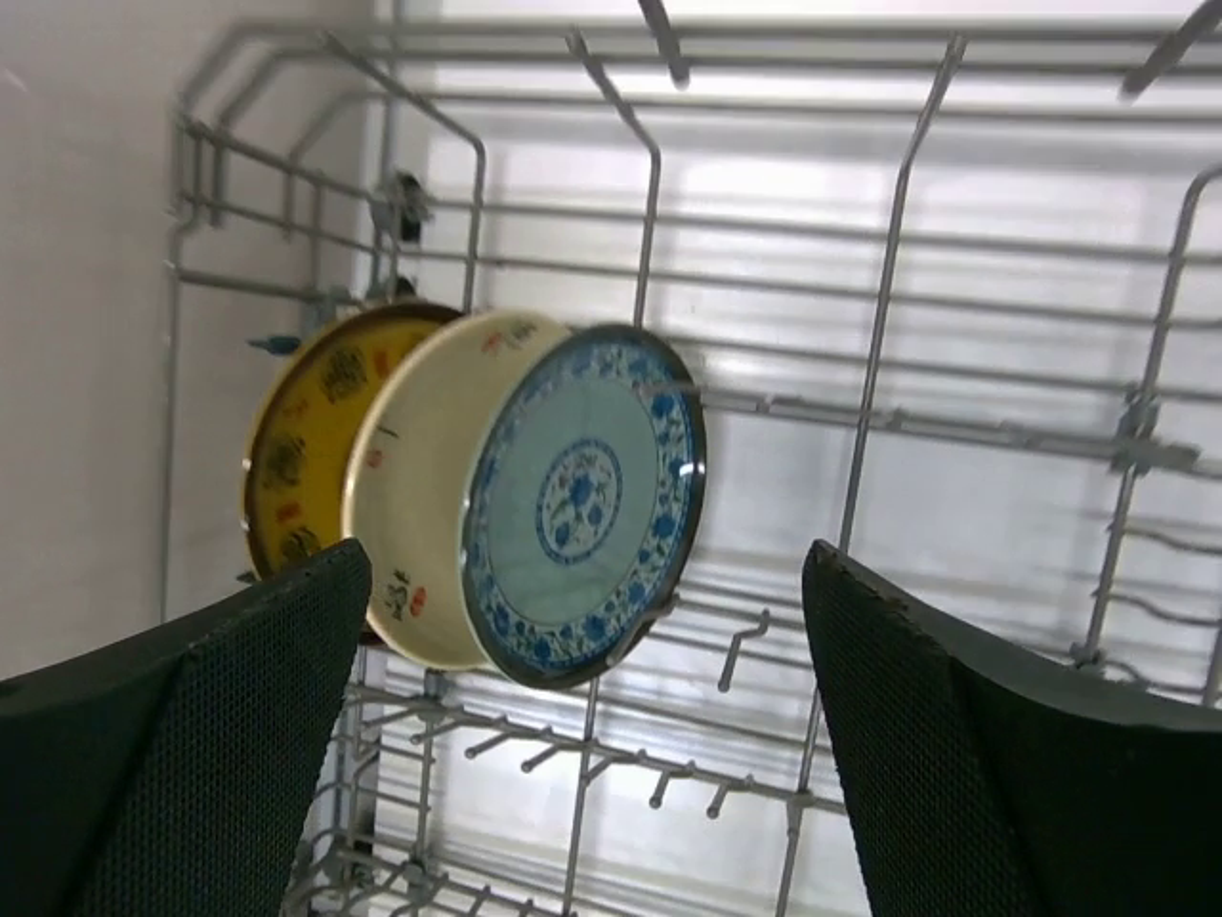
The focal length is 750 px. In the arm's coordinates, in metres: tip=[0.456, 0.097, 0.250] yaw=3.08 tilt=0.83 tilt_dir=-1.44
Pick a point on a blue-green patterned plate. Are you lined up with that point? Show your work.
Blue-green patterned plate: pixel (587, 482)
Spot straight below the gripper: (685, 470)
Gap right in the image ≈ -0.036 m
Gap up in the image ≈ -0.003 m
Image right, in the arm's axes = (cos(yaw), sin(yaw)) = (cos(3.08), sin(3.08)) = (-0.998, 0.062)
Image up, in the arm's axes = (-sin(yaw), cos(yaw)) = (-0.062, -0.998)
Move = gap right × image right + gap up × image up = -0.036 × (-0.998, 0.062) + (-0.003) × (-0.062, -0.998) = (0.036, 0.001) m
Target = tip + move = (0.456, 0.097) + (0.036, 0.001) = (0.492, 0.098) m
Length of the move = √(0.036² + 0.001²) = 0.036 m
Lined up (within 0.02 m)? 0.036 ≥ 0.02, so no
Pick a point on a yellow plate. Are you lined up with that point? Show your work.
Yellow plate: pixel (312, 415)
Spot straight below the gripper: (685, 470)
Gap right in the image ≈ -0.139 m
Gap up in the image ≈ 0.024 m
Image right, in the arm's axes = (cos(yaw), sin(yaw)) = (cos(3.08), sin(3.08)) = (-0.998, 0.062)
Image up, in the arm's axes = (-sin(yaw), cos(yaw)) = (-0.062, -0.998)
Move = gap right × image right + gap up × image up = -0.139 × (-0.998, 0.062) + 0.024 × (-0.062, -0.998) = (0.137, -0.033) m
Target = tip + move = (0.456, 0.097) + (0.137, -0.033) = (0.593, 0.064) m
Length of the move = √(0.137² + (-0.033)²) = 0.141 m
Lined up (within 0.02 m)? 0.141 ≥ 0.02, so no
